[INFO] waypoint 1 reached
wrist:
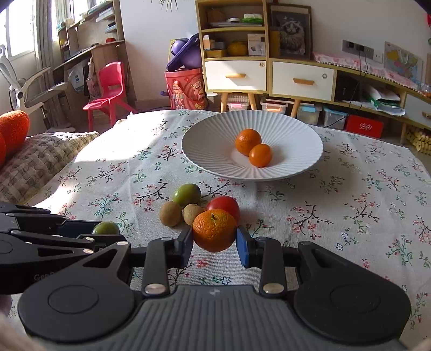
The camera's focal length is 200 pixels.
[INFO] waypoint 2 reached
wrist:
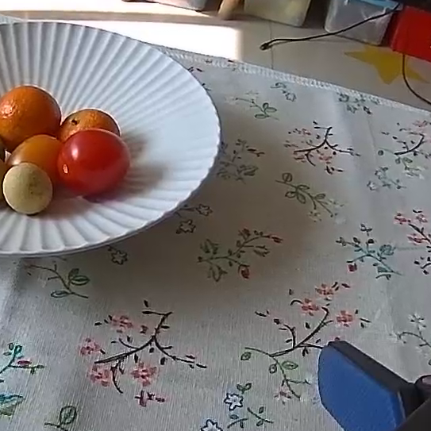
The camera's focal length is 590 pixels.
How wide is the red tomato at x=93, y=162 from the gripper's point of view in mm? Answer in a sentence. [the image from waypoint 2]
A grasp on the red tomato at x=93, y=162 requires a jaw opening of about 37 millimetres.

